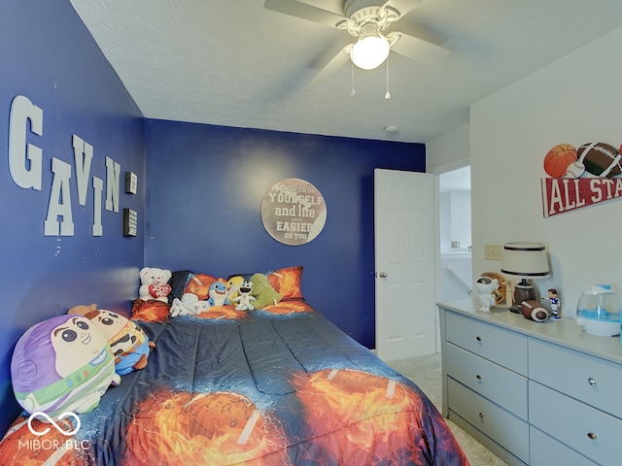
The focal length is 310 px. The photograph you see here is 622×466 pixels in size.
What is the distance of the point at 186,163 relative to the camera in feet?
9.49

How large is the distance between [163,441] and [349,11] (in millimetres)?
1739

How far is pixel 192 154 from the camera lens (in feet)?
9.55

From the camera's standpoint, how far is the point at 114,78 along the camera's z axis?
197 centimetres

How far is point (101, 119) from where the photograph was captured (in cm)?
178

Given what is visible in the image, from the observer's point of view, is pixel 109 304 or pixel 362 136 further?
pixel 362 136

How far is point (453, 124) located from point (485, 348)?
207 centimetres

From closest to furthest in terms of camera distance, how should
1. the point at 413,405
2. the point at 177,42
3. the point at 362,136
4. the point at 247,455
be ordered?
1. the point at 247,455
2. the point at 413,405
3. the point at 177,42
4. the point at 362,136

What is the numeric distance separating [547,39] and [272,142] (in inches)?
86.7

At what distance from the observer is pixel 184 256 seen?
2.86m

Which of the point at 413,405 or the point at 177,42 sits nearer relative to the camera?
the point at 413,405

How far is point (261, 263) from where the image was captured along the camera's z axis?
10.00ft

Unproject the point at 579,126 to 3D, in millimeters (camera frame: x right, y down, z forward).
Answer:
(1557, -617, 1800)

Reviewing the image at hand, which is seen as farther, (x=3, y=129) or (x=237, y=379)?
(x=237, y=379)

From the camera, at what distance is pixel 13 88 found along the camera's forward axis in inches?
40.8

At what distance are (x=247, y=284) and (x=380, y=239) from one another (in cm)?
142

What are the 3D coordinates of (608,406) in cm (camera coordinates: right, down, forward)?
(125, 73, 130)

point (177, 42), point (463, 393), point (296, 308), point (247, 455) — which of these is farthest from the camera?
point (296, 308)

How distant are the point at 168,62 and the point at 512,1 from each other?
186cm

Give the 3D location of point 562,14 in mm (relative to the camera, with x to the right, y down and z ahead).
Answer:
(1211, -1056, 1497)

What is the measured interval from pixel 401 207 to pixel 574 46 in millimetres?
1798

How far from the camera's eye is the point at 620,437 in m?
1.26
